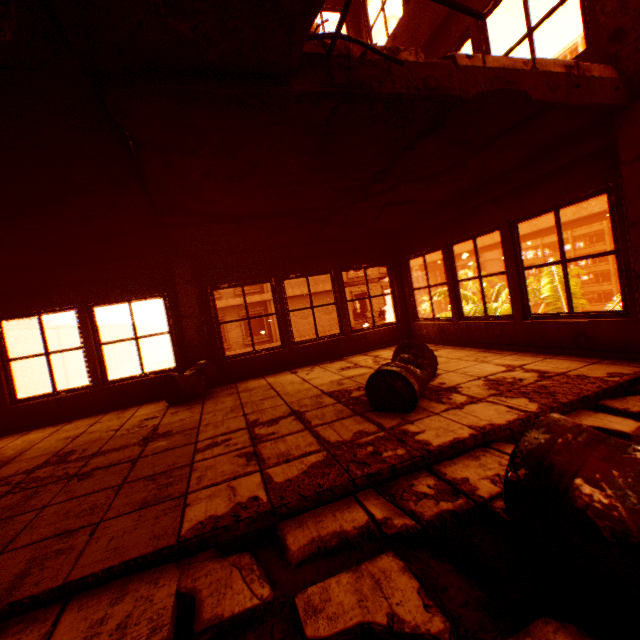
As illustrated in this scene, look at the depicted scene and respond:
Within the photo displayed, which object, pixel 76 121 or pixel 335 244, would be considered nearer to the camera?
pixel 76 121

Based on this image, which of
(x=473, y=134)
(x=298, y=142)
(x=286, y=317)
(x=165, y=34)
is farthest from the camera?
(x=286, y=317)

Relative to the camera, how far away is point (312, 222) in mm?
5180

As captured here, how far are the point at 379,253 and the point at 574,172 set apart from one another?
4114 millimetres

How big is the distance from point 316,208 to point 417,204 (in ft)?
6.17

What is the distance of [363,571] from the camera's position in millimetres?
1524

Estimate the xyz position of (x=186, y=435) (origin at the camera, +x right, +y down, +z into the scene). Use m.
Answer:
(-1.54, 1.33, 3.69)

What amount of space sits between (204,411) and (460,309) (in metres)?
4.90

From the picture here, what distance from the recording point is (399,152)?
129 inches

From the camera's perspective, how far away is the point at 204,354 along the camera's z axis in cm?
622

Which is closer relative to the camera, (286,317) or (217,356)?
(217,356)

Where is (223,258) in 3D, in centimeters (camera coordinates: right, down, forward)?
(-194, -123, 643)

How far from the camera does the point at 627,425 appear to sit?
240 cm

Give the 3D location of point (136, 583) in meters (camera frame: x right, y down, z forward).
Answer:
(-0.97, 1.39, 1.69)

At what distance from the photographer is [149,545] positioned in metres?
1.85

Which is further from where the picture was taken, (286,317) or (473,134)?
(286,317)

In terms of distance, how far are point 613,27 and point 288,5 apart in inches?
147

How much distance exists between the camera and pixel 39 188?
283 cm

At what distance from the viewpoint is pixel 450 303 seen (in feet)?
20.7

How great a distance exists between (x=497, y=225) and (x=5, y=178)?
19.4ft

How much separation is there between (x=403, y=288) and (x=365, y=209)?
10.3ft

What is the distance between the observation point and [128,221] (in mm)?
3980

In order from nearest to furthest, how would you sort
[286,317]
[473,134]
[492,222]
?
[473,134]
[492,222]
[286,317]
